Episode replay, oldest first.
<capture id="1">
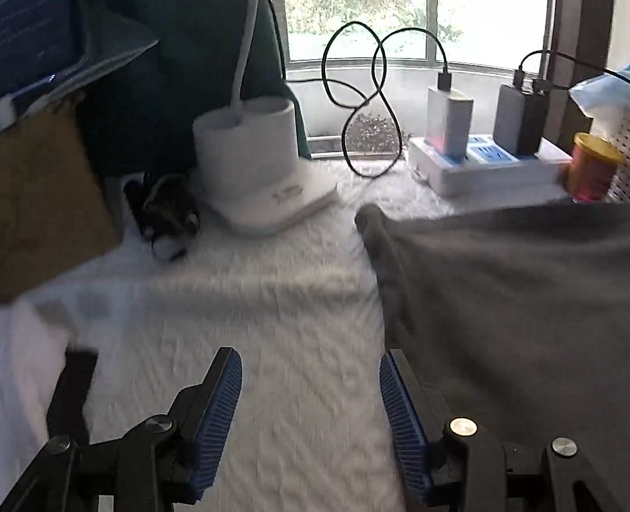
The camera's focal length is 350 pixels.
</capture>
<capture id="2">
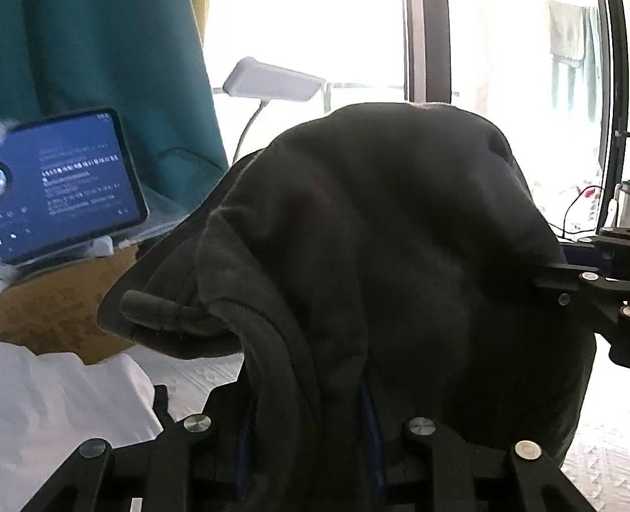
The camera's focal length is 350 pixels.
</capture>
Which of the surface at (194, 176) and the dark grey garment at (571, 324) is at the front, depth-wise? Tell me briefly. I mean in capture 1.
The dark grey garment at (571, 324) is nearer the lens.
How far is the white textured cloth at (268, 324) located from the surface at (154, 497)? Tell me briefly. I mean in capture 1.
About 14.9 centimetres.
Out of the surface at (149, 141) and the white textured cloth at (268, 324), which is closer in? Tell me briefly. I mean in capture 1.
The white textured cloth at (268, 324) is nearer.
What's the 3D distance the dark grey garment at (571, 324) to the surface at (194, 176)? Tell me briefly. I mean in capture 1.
I get 30.9 centimetres.
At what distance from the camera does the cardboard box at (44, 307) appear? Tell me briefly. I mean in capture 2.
Approximately 27.9 centimetres.
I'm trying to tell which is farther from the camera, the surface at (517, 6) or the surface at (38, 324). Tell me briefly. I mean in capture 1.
the surface at (517, 6)
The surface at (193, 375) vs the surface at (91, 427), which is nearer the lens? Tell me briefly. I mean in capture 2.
Should be the surface at (91, 427).
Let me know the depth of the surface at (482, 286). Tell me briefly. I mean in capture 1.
I'd estimate 20.2 centimetres.
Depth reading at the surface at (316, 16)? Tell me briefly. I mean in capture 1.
Estimated at 144.8 centimetres.
